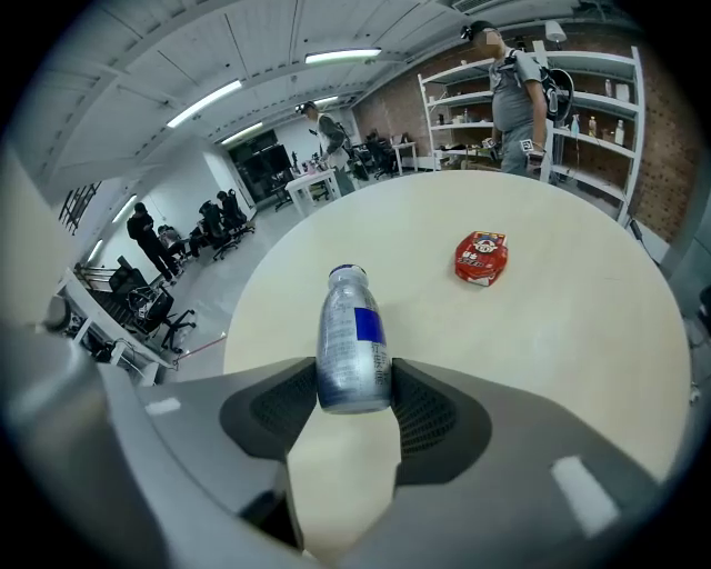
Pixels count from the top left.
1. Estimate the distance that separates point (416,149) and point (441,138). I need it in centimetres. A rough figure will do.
100 cm
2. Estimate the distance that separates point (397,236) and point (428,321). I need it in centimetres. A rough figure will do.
19 cm
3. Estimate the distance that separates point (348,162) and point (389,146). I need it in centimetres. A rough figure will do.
246 cm
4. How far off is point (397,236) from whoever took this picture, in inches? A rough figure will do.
12 in
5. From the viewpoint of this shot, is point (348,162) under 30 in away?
no
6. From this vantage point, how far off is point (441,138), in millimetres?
2567 mm
